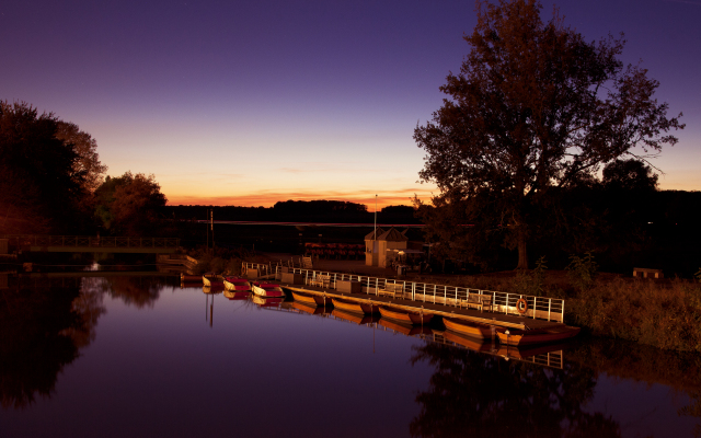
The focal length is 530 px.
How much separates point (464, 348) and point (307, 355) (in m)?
6.97

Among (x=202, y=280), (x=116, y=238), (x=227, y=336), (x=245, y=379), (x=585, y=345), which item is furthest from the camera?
(x=116, y=238)

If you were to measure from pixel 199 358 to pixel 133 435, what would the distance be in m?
8.52

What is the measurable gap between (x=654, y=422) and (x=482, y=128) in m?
21.2

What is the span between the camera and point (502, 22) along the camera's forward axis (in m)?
33.2

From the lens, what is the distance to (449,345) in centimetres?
2406

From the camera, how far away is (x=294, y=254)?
6606 centimetres

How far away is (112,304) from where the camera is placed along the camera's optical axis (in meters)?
37.2

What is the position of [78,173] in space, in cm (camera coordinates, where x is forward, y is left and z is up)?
(6384, 3288, 549)

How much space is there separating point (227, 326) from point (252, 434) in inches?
635

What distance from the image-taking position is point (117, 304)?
37.4m

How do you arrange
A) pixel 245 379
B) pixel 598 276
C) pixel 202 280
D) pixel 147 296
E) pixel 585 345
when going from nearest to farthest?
pixel 245 379 → pixel 585 345 → pixel 598 276 → pixel 147 296 → pixel 202 280

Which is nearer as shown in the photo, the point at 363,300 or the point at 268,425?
the point at 268,425

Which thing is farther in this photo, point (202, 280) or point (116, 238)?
point (116, 238)

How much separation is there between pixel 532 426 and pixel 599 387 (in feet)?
16.7

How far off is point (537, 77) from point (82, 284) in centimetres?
4129

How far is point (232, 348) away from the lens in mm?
24609

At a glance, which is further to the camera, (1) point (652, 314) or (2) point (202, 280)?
(2) point (202, 280)

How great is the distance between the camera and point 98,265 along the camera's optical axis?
67.9 meters

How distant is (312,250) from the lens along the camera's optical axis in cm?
6147

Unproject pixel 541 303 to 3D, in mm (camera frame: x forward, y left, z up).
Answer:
(25797, -9331, -4144)

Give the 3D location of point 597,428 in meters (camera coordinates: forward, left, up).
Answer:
(15.00, -7.01, -5.95)

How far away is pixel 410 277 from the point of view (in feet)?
119
